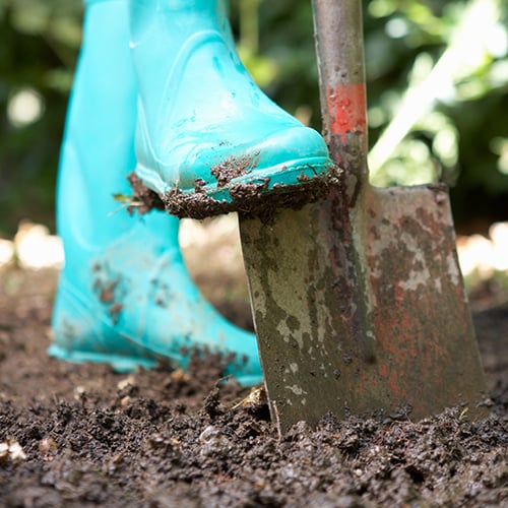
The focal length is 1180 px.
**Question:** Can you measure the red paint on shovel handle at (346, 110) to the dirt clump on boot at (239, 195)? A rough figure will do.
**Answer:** Close to 169 mm.

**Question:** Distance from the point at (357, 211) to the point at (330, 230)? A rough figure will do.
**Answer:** Just about 30 mm.

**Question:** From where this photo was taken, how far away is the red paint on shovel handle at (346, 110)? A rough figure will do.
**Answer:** The red paint on shovel handle at (346, 110) sits about 1025 mm away.

